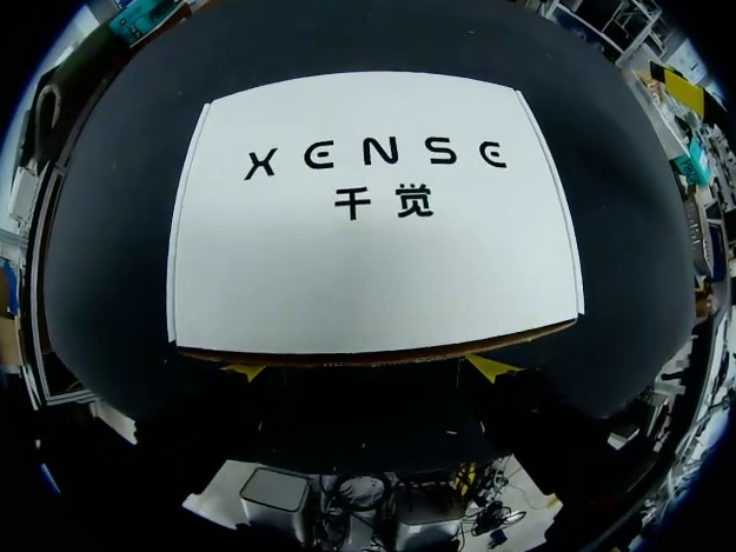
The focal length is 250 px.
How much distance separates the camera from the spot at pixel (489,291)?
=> 8.9 centimeters.
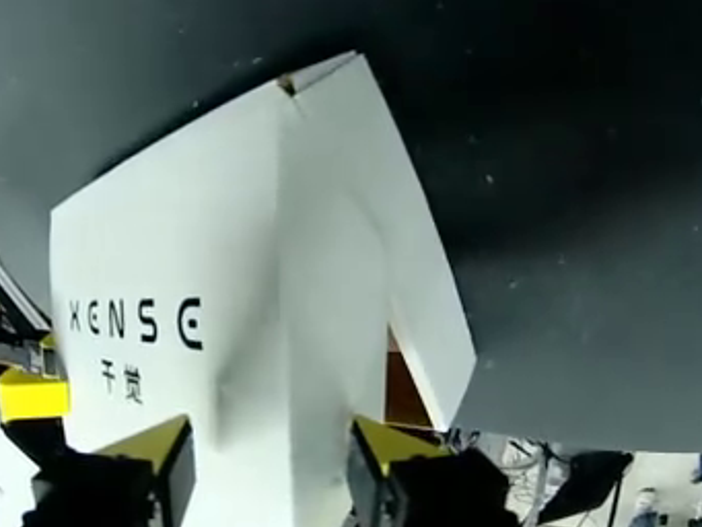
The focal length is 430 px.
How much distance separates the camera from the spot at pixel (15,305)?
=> 102.1 centimeters.
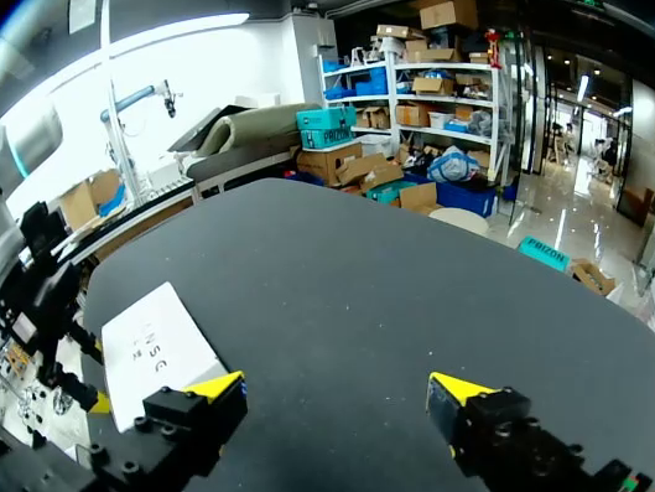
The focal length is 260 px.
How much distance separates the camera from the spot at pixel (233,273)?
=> 42.7 centimeters.
